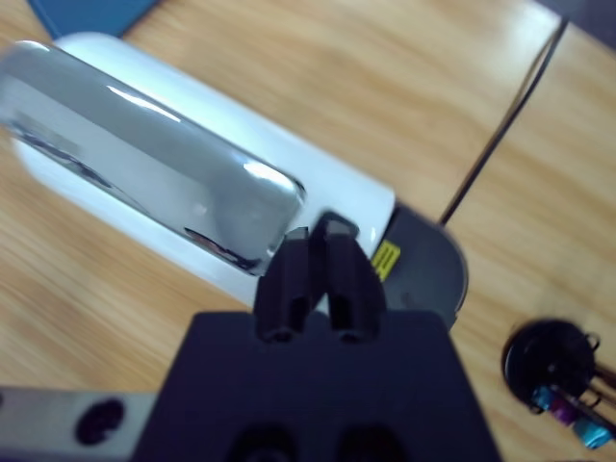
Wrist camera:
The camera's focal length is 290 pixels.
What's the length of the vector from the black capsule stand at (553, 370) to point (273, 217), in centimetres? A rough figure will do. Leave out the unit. 38
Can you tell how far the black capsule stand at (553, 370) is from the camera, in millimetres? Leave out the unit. 323
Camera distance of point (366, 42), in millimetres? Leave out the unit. 339
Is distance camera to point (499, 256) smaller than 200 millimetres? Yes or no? no
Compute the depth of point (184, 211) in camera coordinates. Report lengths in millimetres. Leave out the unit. 134
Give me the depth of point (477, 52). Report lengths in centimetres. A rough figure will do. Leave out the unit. 33
